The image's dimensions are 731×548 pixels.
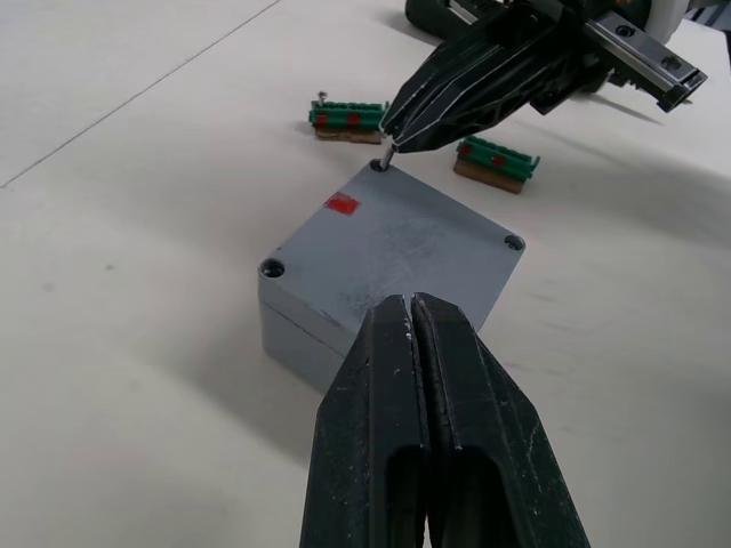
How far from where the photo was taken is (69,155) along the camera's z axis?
222mm

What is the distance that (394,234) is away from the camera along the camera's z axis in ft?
0.515

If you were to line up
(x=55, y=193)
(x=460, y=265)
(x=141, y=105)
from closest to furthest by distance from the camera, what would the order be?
(x=460, y=265) → (x=55, y=193) → (x=141, y=105)

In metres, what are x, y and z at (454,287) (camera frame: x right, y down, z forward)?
(0.029, 0.005, 0.147)

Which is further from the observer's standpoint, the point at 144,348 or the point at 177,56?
the point at 177,56

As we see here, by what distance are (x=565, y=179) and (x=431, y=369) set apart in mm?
252

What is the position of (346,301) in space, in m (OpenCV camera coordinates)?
(-0.005, 0.009, 0.137)

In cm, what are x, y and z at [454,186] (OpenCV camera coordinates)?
(5.1, -4.9, 25.8)

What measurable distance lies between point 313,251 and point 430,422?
92mm

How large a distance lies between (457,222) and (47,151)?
0.675 feet

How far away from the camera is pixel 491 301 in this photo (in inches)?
5.73

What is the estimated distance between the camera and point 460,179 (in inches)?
10.35

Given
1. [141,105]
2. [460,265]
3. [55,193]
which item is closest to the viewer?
[460,265]

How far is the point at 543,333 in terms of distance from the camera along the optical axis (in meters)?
0.202

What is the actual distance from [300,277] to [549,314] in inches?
5.05

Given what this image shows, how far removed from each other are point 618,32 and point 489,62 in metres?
0.043

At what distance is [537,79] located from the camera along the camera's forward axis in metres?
0.157

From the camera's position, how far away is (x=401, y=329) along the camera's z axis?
76 millimetres

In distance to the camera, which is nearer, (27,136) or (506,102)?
(506,102)

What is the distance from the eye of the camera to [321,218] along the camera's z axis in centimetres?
15.6

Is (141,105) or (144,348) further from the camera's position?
(141,105)

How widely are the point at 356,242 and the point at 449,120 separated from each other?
5.3 cm

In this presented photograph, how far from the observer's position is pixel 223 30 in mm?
313
